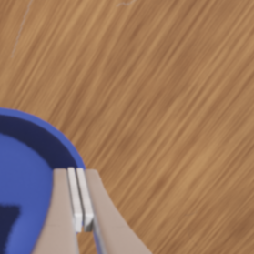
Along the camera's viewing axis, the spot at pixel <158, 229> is 201 millimeters out.
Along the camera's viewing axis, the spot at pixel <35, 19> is 153 millimeters out.
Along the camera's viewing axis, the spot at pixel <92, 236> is 195 millimeters out.
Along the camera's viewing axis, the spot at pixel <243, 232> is 211 millimeters out.
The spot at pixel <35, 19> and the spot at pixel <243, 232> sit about 158 millimeters from each other.
